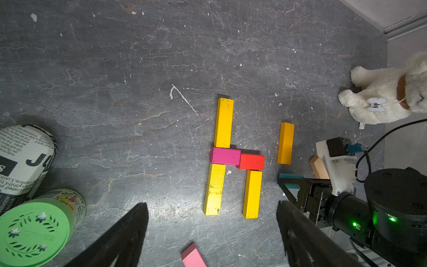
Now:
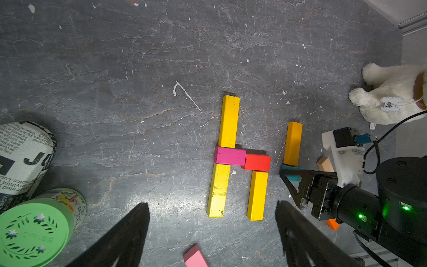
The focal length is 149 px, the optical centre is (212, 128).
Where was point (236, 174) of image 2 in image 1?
[231, 173]
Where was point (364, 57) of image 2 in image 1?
[351, 60]
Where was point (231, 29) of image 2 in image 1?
[224, 35]
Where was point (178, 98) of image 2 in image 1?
[174, 100]
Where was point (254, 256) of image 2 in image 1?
[250, 254]
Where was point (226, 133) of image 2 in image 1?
[221, 134]
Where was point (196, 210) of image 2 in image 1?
[193, 209]
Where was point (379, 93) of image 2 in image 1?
[366, 94]
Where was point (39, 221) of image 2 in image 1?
[40, 220]
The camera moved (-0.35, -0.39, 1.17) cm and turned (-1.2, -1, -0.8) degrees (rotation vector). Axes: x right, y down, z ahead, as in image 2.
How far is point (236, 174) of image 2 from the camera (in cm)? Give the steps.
In image 1: (231, 173)
Lens distortion: small
Corrected for the turn = (231, 173) rotated by (1.2, 1, 0.8) degrees = (233, 170)
Shift in y = 170 - 174 = -4 px, too small to triangulate
Depth: about 29.8 cm
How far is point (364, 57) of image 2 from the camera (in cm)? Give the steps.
In image 1: (351, 60)
Lens distortion: small, but non-square pixels can throw off triangulation
Depth: about 44.8 cm
